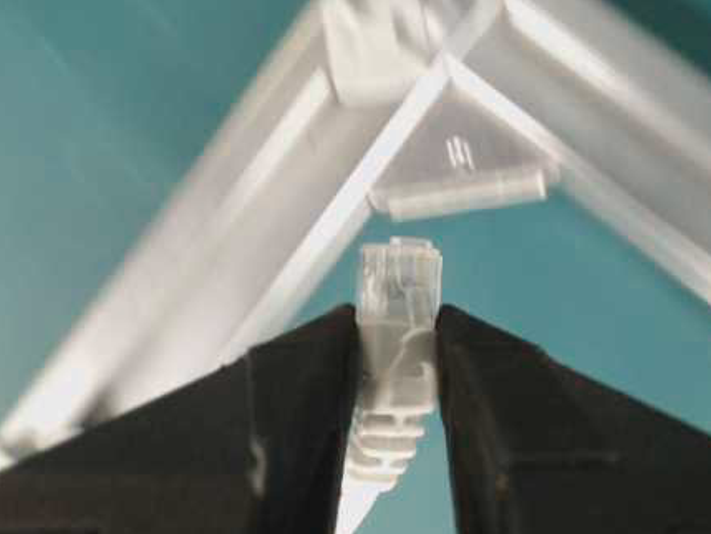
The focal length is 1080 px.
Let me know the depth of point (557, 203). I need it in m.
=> 0.236 m.
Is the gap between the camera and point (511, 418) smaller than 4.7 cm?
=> no
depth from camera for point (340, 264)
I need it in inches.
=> That's 9.5 in.
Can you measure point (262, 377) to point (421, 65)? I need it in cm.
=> Around 12.6 cm, point to point.
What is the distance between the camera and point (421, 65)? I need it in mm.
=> Roughly 220 mm from the viewpoint.
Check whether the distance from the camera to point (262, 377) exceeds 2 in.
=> yes
